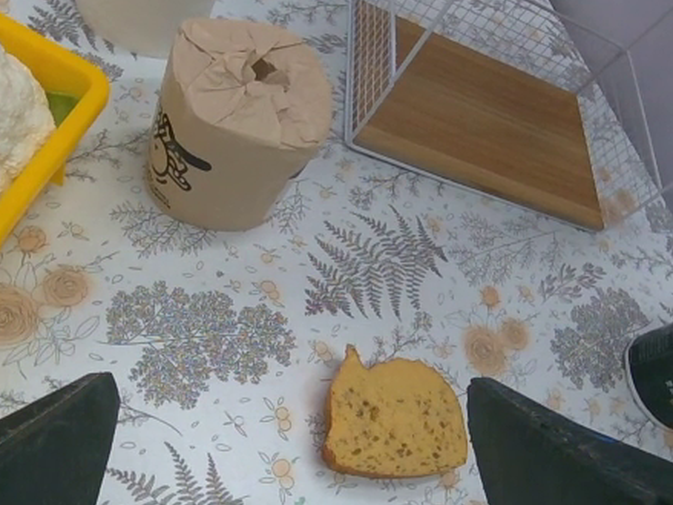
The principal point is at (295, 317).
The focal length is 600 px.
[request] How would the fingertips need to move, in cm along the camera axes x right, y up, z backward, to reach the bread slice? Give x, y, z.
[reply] (7.0, -4.8, -26.8)
